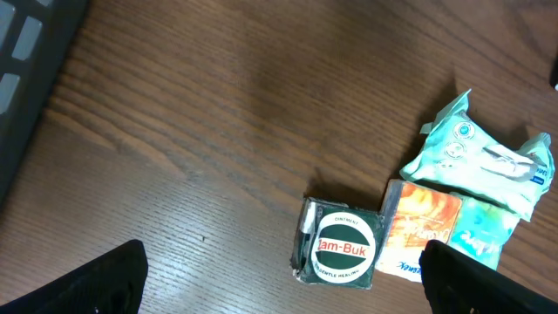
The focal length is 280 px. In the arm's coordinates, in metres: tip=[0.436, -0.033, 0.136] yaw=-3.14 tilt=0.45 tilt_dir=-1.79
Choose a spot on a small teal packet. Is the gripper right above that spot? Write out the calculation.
Small teal packet: pixel (464, 160)
Where the gripper would land: (261, 194)
Offset right in the picture ≈ 0.151 m
Offset up in the picture ≈ 0.031 m
Picture right, in the arm's axes = (cos(yaw), sin(yaw)) = (cos(-3.14), sin(-3.14)) = (-1.000, -0.002)
Picture up, in the arm's axes = (-sin(yaw), cos(yaw)) = (0.002, -1.000)
Move = offset right × picture right + offset up × picture up = 0.151 × (-1.000, -0.002) + 0.031 × (0.002, -1.000) = (-0.151, -0.031) m
Goal = tip + move = (0.436, -0.033) + (-0.151, -0.031) = (0.285, -0.064) m
Distance to move = √((-0.151)² + (-0.031)²) = 0.154 m
Lined up (within 0.02 m)? 0.154 ≥ 0.02, so no
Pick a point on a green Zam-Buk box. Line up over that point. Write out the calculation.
Green Zam-Buk box: pixel (340, 238)
Where the gripper would land: (261, 194)
Offset right in the picture ≈ 0.059 m
Offset up in the picture ≈ -0.029 m
Picture right, in the arm's axes = (cos(yaw), sin(yaw)) = (cos(-3.14), sin(-3.14)) = (-1.000, -0.002)
Picture up, in the arm's axes = (-sin(yaw), cos(yaw)) = (0.002, -1.000)
Move = offset right × picture right + offset up × picture up = 0.059 × (-1.000, -0.002) + (-0.029) × (0.002, -1.000) = (-0.059, 0.029) m
Goal = tip + move = (0.436, -0.033) + (-0.059, 0.029) = (0.377, -0.004) m
Distance to move = √((-0.059)² + 0.029²) = 0.066 m
Lined up before moving (within 0.02 m)? 0.066 ≥ 0.02, so no
